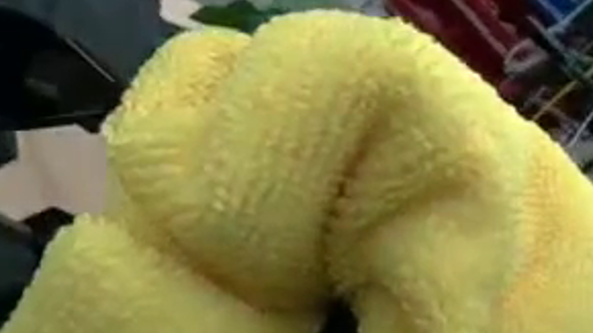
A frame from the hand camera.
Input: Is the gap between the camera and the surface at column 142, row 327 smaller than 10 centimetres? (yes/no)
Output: Yes
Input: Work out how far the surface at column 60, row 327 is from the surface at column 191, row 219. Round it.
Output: Roughly 2 centimetres
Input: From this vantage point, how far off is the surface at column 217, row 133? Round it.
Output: Roughly 8 centimetres
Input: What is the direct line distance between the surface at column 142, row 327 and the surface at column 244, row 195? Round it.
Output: Roughly 2 centimetres
